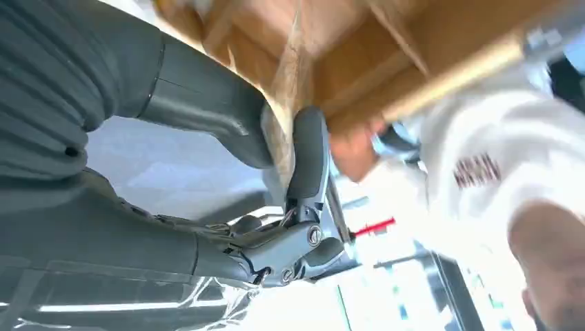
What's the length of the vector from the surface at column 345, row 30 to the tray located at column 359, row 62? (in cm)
3.4 cm.
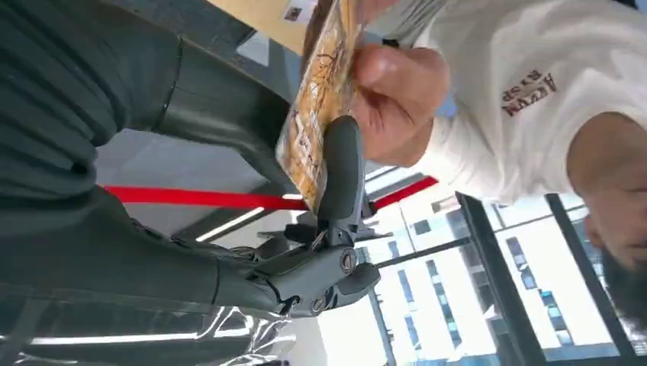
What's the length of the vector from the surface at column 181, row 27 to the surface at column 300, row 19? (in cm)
110.8 cm.
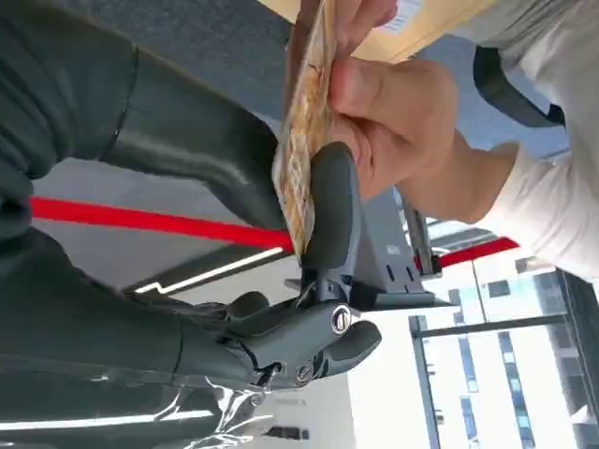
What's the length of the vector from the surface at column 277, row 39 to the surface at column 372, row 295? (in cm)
105.5 cm.
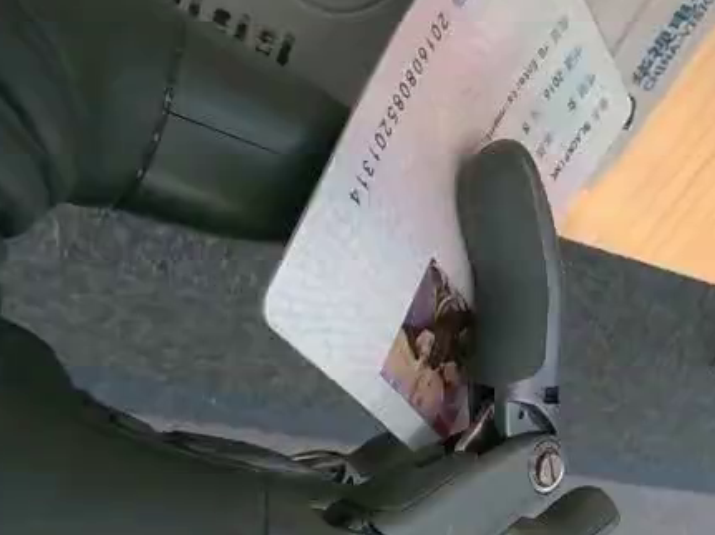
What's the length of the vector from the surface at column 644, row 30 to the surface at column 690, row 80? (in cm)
2.8 cm.
